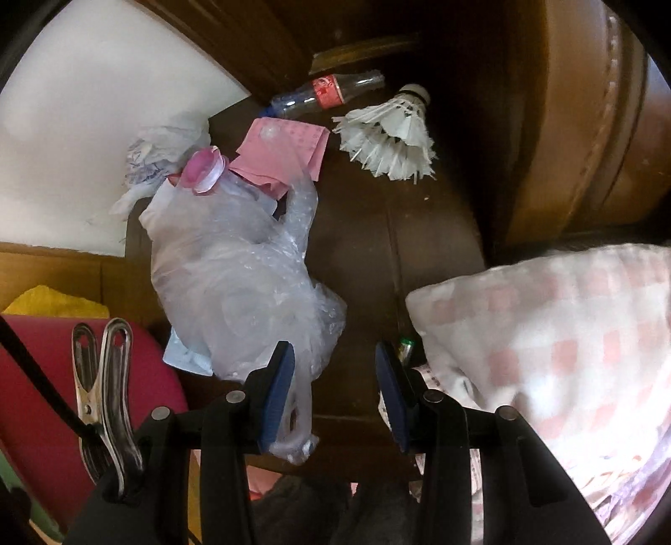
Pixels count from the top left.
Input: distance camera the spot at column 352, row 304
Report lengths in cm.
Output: 17.1 cm
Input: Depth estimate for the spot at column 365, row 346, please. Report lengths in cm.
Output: 16.6 cm
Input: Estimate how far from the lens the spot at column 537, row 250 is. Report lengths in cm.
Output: 12.6 cm
